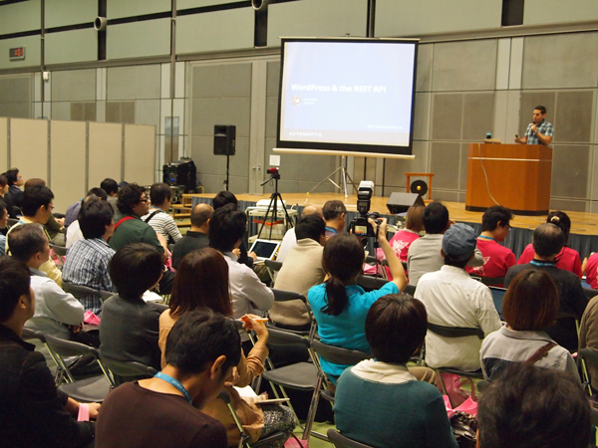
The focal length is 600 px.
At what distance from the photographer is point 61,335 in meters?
3.03

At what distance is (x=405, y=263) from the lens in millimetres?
4371

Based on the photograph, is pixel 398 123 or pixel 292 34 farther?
pixel 292 34

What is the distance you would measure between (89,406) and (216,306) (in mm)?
589

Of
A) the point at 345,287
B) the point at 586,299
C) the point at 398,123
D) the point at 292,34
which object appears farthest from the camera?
the point at 292,34

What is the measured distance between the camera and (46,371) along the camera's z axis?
1.79 m

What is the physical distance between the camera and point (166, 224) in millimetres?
5273

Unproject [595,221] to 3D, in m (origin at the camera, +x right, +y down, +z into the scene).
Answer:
(3.73, -0.03, 7.52)

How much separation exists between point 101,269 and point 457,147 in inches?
298

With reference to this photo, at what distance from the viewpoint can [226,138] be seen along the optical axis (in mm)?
10680

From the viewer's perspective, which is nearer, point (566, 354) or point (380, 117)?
point (566, 354)

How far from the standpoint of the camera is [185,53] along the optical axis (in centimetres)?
1319

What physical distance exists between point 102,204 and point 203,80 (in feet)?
32.5

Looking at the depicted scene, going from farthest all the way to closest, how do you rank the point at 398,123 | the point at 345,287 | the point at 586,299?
the point at 398,123 > the point at 586,299 > the point at 345,287

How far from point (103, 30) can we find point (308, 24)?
5.99m

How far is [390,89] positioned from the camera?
355 inches

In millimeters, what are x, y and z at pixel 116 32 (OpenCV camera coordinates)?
(-4352, -4566, 14227)

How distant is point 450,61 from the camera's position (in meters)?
9.76

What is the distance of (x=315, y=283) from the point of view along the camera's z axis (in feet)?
11.7

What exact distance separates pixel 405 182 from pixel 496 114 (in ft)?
6.30

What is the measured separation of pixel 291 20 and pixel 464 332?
970cm

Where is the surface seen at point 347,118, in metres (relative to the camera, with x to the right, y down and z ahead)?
(0.75, -1.63, 9.26)

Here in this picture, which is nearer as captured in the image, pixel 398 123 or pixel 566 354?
pixel 566 354
